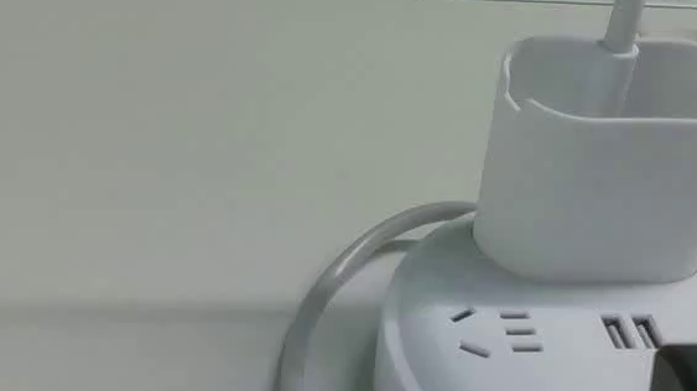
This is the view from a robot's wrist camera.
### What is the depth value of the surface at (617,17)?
About 12 inches from the camera.

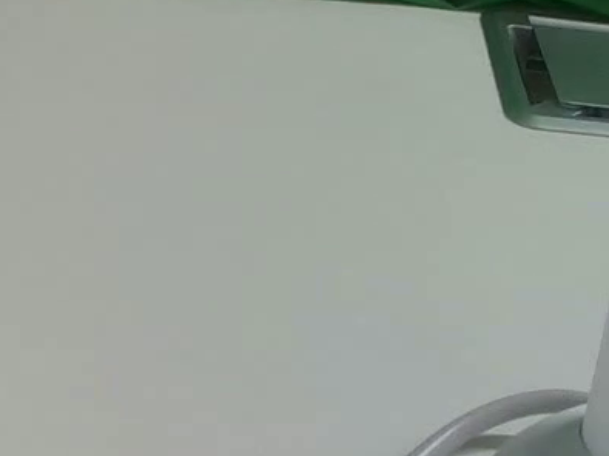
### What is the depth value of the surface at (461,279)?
About 17 inches from the camera.

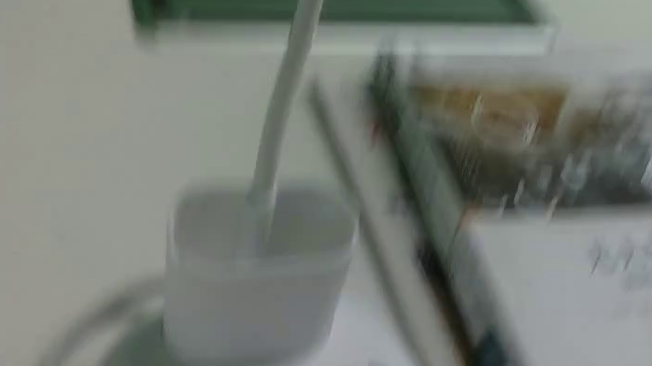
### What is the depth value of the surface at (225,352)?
About 13 inches from the camera.

